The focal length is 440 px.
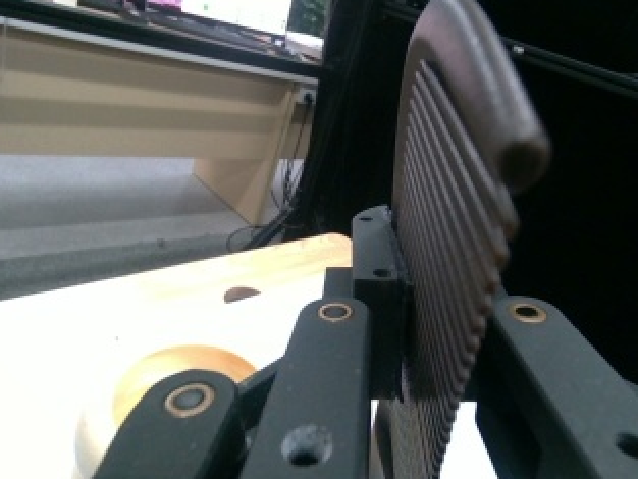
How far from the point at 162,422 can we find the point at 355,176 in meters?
1.524

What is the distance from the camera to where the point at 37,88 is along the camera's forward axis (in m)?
1.299

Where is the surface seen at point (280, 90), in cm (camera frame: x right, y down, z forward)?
(-15.3, -60.7, 182.1)

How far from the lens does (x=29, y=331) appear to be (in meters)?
0.386

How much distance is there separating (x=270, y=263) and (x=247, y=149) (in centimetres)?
137.9

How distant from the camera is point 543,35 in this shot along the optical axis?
107.5cm

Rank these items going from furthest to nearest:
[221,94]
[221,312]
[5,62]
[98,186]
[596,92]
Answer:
[98,186], [221,94], [5,62], [596,92], [221,312]

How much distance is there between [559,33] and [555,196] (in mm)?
407

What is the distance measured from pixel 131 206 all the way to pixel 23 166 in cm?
50.4

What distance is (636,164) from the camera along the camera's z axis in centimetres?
95.8

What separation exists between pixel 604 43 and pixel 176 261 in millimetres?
1501

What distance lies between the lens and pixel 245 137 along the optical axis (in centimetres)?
184.2

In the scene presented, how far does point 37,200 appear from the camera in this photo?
179.6cm

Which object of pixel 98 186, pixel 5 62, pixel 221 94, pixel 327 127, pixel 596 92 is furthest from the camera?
pixel 98 186

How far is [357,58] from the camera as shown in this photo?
138.6cm

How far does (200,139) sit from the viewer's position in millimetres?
1716

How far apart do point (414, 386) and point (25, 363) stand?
1.149ft

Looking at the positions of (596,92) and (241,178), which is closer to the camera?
(596,92)

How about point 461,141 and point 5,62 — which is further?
point 5,62

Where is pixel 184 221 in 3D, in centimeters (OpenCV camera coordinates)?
(-57.1, -7.9, 195.7)

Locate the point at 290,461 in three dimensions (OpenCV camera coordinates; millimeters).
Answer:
(-3, 25, 49)

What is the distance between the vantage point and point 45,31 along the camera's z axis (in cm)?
120.8

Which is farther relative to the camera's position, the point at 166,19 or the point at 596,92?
the point at 166,19
